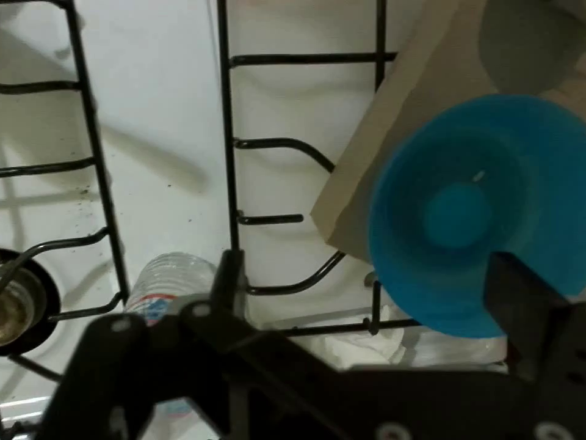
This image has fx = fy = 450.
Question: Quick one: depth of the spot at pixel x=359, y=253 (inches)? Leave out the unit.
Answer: 10.8

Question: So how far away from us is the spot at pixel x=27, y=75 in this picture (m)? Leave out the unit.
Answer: 0.332

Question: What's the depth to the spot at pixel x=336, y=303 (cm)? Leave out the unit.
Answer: 41.2

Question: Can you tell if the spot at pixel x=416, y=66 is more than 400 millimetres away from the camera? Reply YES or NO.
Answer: NO

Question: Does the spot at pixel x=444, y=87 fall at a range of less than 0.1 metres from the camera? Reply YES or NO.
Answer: NO

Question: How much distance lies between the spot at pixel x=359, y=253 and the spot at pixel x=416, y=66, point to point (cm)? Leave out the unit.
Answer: 11.4

